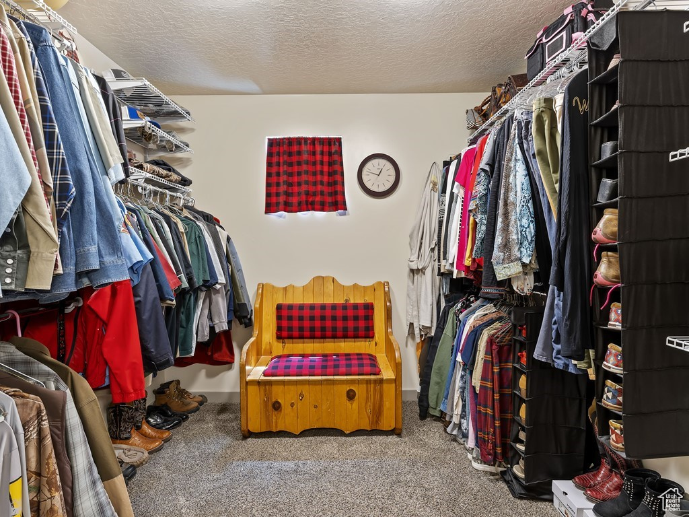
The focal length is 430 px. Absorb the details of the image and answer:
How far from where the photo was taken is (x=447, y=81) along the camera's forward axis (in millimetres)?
3264

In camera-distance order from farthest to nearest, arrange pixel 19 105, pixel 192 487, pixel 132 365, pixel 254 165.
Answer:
pixel 254 165
pixel 192 487
pixel 132 365
pixel 19 105

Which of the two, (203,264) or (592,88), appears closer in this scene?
(592,88)

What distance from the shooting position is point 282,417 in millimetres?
2748

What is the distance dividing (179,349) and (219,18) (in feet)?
6.37

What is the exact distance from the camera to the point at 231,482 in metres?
2.22

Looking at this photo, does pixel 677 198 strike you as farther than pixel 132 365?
No

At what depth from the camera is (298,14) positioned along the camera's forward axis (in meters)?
2.34

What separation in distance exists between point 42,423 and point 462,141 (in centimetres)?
326

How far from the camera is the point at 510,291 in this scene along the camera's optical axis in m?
2.36

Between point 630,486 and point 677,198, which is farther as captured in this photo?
point 630,486

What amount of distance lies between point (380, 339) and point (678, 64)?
8.00 feet

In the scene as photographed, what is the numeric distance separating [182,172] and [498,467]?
3.08 meters

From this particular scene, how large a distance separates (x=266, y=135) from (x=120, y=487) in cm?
272

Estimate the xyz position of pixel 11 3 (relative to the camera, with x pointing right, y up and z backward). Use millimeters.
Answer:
(-1045, 802, -1342)

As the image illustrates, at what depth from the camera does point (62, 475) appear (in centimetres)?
127

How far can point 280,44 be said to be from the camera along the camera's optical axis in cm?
268

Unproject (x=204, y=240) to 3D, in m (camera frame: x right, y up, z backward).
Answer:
(-0.91, 0.12, -2.78)

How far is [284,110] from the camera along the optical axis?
349cm

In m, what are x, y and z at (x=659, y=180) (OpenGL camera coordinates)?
(0.95, 0.23, -1.29)

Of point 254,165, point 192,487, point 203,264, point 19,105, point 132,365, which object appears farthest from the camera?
point 254,165

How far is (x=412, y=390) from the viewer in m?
3.50

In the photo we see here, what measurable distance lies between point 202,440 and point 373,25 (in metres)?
2.74
